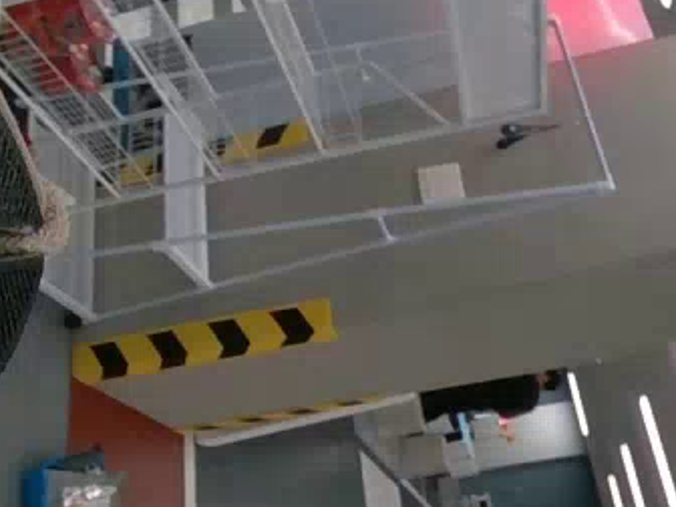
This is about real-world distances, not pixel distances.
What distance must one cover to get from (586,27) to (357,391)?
1.431 meters

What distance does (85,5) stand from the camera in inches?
60.83

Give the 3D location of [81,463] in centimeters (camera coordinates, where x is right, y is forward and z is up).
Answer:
(-69.0, 211.0, -56.7)

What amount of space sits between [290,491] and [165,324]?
2.378 meters

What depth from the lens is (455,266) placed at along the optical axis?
7.144 ft

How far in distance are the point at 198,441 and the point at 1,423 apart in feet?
4.193

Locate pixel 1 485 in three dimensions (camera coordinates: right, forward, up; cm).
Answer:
(-82.7, 191.4, -57.2)

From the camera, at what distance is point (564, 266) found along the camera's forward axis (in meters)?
2.104

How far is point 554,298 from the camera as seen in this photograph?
2.221 meters

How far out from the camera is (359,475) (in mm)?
6374

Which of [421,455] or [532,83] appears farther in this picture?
[421,455]

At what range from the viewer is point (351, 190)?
7.781 feet

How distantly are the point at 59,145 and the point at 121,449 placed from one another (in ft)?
3.300

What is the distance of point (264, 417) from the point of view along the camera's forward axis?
2.972 metres

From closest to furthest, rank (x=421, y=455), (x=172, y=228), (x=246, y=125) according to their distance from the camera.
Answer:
(x=172, y=228)
(x=246, y=125)
(x=421, y=455)

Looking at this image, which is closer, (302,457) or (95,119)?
(95,119)

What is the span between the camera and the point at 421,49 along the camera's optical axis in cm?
240.7

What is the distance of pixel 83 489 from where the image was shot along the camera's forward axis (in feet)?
6.681

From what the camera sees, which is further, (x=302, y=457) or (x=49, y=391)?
(x=302, y=457)

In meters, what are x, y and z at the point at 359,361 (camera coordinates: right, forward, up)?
(0.064, 2.498, -0.337)

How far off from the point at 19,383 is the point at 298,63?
3.680ft

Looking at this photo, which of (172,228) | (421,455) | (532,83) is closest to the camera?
(532,83)

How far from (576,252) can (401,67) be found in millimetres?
777
